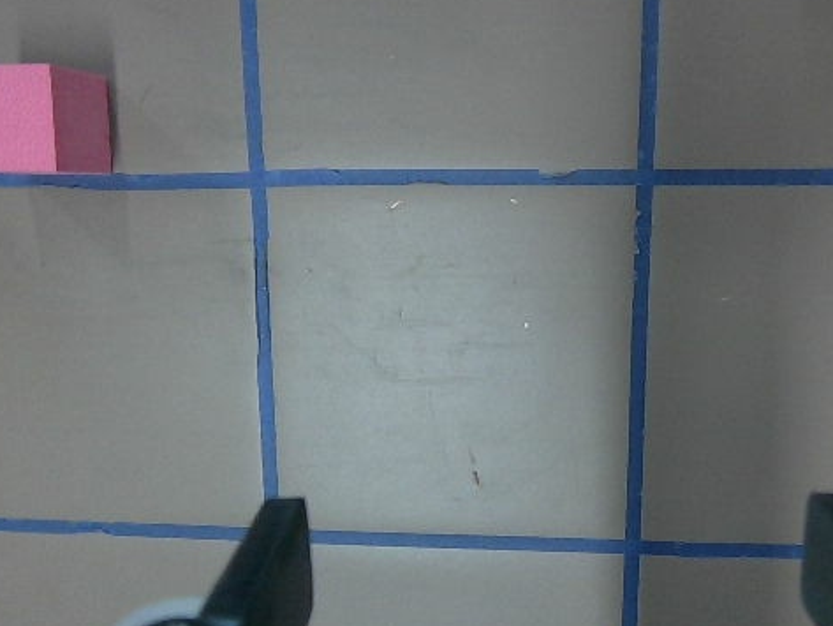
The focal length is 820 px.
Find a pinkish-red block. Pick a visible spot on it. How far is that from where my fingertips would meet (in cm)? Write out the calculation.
Where the fingertips would meet: pixel (556, 509), depth ≈ 15.9 cm
Pinkish-red block: pixel (27, 119), depth ≈ 46.2 cm
Ahead = object depth − fingertip depth = 46.2 − 15.9 = 30.3 cm
Right of the fingertips ≈ -27.6 cm
Down from the fingertips ≈ -14.6 cm
Total distance = √(ahead² + right² + down²) = √(30.3² + (-27.6)² + (-14.6)²) = 43.5 cm
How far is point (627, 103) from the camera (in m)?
0.49
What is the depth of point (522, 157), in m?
0.50
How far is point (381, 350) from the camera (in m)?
0.53
